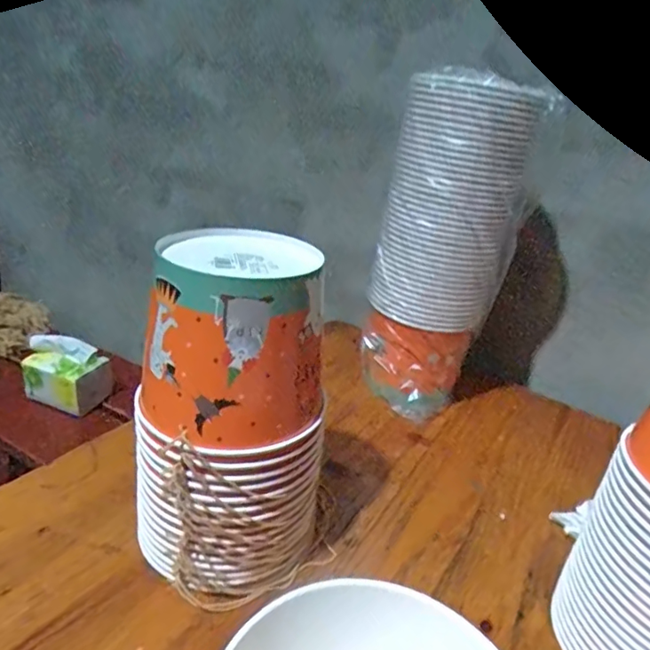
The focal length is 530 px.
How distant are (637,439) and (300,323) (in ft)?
0.887

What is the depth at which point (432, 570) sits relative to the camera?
505 millimetres

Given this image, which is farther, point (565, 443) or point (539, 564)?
point (565, 443)

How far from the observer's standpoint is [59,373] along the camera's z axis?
3.103ft

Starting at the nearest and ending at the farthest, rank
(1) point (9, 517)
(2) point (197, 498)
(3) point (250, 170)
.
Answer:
(2) point (197, 498) → (1) point (9, 517) → (3) point (250, 170)

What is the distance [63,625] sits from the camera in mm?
408

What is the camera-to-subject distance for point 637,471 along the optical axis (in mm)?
392

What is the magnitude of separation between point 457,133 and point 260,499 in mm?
460

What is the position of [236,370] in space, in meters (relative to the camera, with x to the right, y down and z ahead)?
(-0.063, 0.033, 0.376)

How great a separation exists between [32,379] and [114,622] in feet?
2.153

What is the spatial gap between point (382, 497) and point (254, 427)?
24.6cm

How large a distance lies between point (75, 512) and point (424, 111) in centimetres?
57.0

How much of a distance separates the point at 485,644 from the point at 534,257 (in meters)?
0.675

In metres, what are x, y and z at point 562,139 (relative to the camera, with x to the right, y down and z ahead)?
(0.336, -0.262, 0.748)

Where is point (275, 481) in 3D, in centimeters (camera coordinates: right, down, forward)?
(-3.9, 12.5, 42.3)

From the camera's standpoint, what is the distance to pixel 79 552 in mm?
467

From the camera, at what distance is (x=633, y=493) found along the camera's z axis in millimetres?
397

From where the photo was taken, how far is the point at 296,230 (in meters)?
1.068

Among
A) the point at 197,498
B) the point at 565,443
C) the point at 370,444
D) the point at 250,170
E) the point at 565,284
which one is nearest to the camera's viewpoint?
the point at 197,498

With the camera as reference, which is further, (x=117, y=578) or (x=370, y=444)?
(x=370, y=444)

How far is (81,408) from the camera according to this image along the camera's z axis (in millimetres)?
988

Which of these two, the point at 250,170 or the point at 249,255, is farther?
the point at 250,170

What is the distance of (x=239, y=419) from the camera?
15.32 inches
